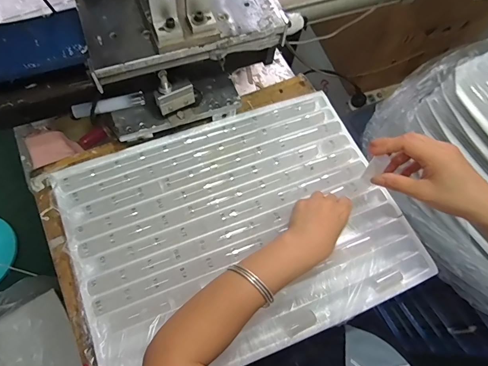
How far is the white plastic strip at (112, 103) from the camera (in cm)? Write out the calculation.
Opposite edges: (71, 113), (144, 98)
Physical span ≈ 11.3 cm
Apparent span = √((144 − 71)² + (113 − 98)²) = 75 px
Focal length ≈ 320 px
Depth = focal length × physical span ÷ apparent span = 320 × 11.3 ÷ 75 = 48.2 cm
